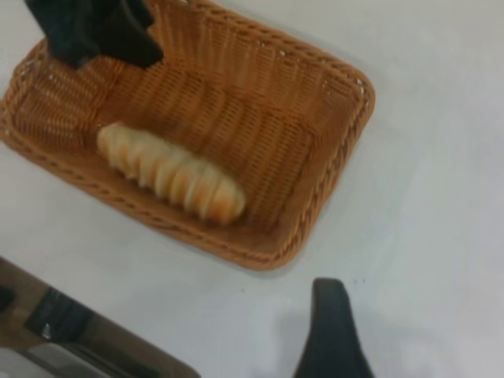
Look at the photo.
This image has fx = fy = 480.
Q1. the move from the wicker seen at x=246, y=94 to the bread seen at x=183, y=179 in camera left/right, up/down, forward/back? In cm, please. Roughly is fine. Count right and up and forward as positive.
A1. (-6, -9, -6)

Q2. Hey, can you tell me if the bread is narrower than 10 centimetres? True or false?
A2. True

